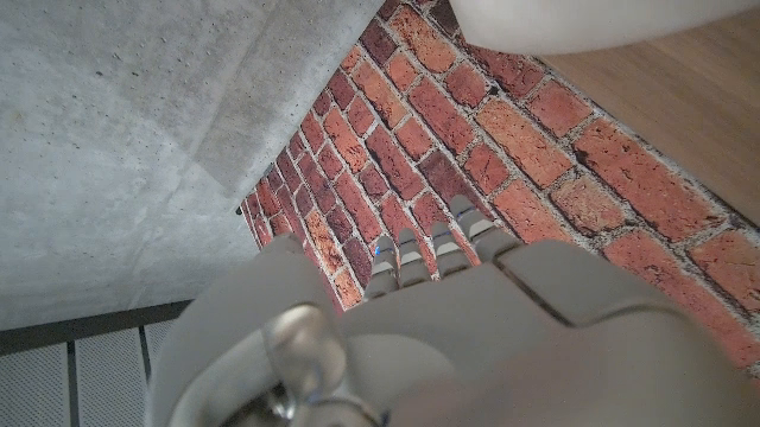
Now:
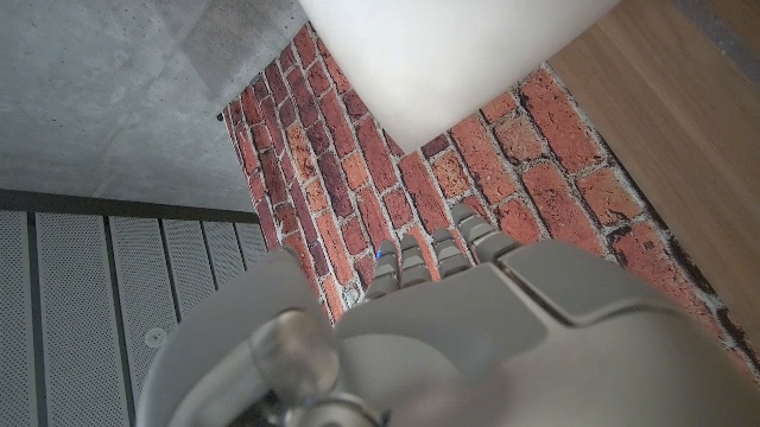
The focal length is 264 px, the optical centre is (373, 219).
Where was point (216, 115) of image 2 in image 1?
[235, 209]
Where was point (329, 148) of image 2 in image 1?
[353, 234]
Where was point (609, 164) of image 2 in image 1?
[735, 226]
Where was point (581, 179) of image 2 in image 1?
[695, 249]
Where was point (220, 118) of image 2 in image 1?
[239, 212]
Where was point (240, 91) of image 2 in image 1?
[255, 184]
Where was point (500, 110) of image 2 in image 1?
[553, 173]
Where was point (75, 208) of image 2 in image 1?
[112, 325]
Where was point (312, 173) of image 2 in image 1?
[339, 263]
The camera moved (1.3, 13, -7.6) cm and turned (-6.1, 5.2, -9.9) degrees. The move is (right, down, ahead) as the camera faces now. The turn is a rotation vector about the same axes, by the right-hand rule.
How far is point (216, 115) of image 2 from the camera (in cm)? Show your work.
In image 1: (235, 209)
Lens distortion: small, but non-square pixels can throw off triangulation
Estimated depth ≈ 102.3 cm
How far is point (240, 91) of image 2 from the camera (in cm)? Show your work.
In image 1: (255, 184)
Lens distortion: small, but non-square pixels can throw off triangulation
Estimated depth ≈ 95.5 cm
